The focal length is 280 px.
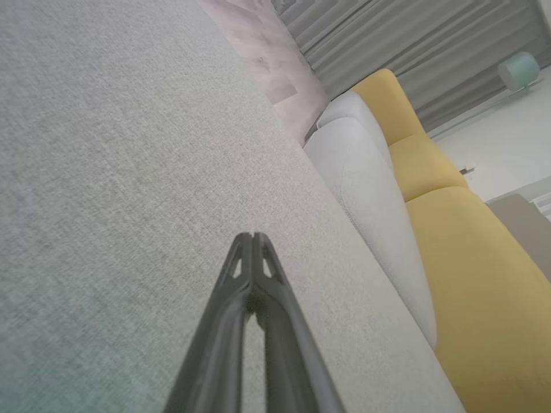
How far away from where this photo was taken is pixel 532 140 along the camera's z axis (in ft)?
6.626

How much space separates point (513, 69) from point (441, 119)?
791mm

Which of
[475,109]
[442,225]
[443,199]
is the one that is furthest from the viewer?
[475,109]

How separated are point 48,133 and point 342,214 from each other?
0.365m

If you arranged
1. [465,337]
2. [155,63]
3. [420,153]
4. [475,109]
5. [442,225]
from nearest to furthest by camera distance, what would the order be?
[155,63], [465,337], [442,225], [420,153], [475,109]

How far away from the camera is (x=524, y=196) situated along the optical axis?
5.573 ft

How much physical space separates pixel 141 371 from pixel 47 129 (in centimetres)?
11.7

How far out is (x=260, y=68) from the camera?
1750 millimetres

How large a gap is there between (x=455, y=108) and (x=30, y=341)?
3.882 meters

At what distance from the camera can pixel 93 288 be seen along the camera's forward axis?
0.359 ft

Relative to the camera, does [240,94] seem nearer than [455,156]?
Yes

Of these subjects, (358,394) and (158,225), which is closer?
(158,225)

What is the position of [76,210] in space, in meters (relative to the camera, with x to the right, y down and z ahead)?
(-0.088, 0.002, 0.116)

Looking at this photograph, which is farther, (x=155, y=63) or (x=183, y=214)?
(x=155, y=63)

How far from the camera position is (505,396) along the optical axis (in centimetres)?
68.5

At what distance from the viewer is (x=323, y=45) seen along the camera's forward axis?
3220mm

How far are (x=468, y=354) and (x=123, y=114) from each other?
0.974 metres

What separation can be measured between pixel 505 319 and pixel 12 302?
1056mm

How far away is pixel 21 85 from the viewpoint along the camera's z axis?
120 millimetres

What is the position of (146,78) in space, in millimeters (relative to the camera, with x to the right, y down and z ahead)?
(-90, -89, 191)

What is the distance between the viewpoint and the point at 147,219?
143 mm

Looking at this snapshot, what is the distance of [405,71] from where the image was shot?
3.165 metres

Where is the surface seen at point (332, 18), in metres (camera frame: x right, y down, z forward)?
(0.604, -2.008, 3.095)
